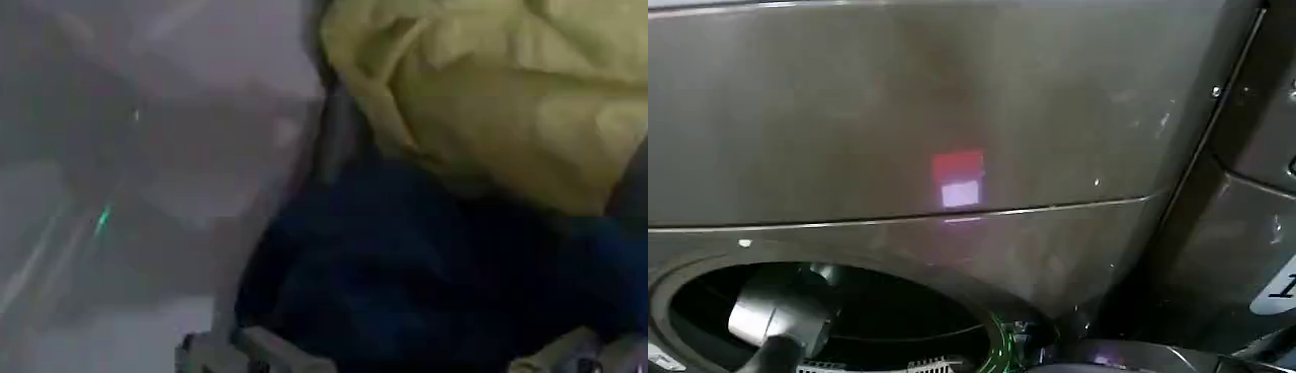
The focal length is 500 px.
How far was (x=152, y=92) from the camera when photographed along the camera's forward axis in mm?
162

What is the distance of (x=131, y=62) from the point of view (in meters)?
0.16

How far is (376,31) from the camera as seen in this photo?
0.550ft

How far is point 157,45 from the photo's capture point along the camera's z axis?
15.8 cm

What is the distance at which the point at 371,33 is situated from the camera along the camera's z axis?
0.17m

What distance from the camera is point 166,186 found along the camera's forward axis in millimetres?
174

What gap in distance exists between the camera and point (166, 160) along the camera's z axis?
0.17m
